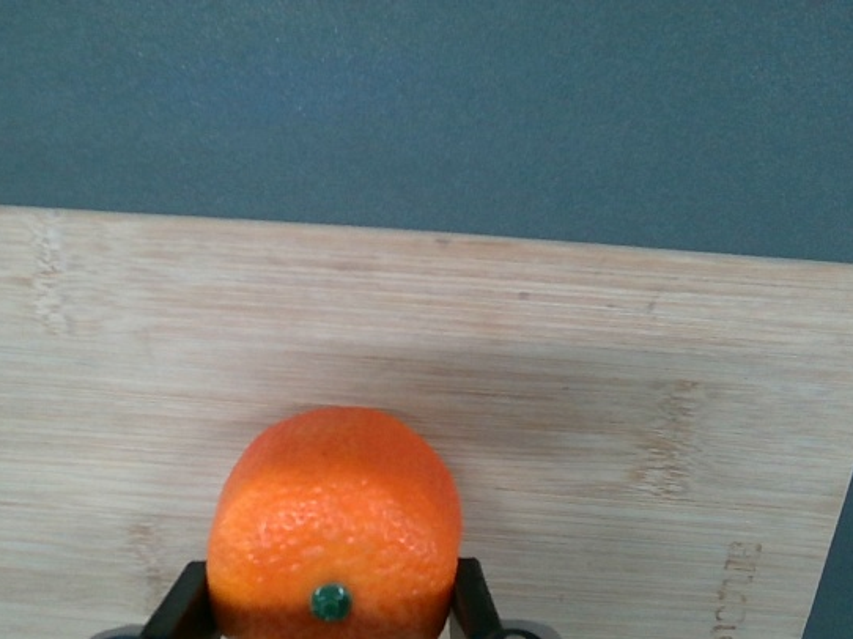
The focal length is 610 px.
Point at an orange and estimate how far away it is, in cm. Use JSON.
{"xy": [339, 526], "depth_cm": 13.2}
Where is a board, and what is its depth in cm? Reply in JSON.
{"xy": [646, 416], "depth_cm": 17.6}
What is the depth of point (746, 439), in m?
0.177
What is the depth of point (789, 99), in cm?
16.4
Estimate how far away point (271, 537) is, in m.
0.133
